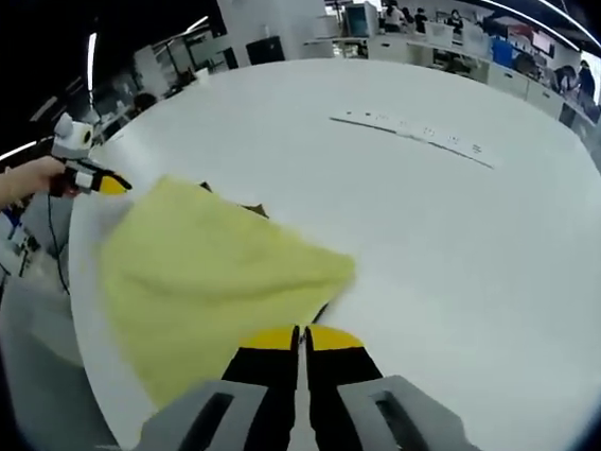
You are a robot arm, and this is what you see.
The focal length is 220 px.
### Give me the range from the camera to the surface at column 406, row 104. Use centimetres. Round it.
About 37cm

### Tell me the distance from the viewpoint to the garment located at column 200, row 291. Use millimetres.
About 195mm

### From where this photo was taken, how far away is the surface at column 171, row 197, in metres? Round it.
About 0.31m

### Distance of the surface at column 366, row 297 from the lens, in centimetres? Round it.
About 17cm

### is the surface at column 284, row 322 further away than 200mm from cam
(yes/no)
No

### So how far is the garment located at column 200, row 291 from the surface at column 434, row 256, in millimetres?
About 219mm

